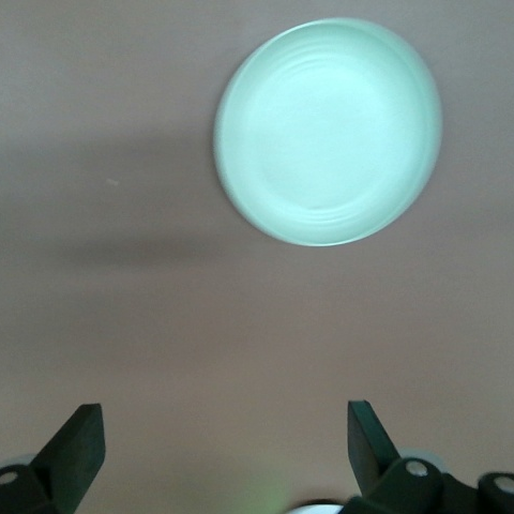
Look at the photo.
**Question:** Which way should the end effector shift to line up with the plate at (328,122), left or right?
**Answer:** Right.

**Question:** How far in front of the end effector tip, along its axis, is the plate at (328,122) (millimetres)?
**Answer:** 295 mm.

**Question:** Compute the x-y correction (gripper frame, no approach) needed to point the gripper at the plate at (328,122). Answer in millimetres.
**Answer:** 93 mm to the right / 171 mm up.

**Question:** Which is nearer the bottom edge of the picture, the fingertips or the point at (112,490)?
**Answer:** The point at (112,490).

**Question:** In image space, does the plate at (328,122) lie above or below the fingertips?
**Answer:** Above.

